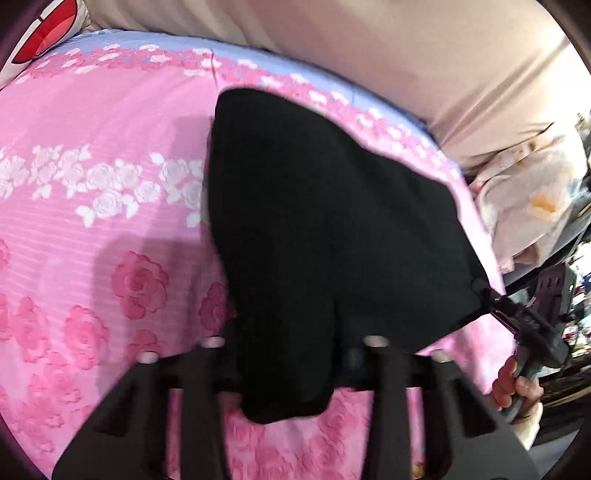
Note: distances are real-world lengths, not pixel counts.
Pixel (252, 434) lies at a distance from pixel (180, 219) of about 0.143 metres.
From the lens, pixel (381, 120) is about 0.427 metres away.
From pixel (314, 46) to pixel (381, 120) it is 0.218 metres.
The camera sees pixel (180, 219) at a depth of 0.139 metres.
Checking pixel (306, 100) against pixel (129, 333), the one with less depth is pixel (129, 333).
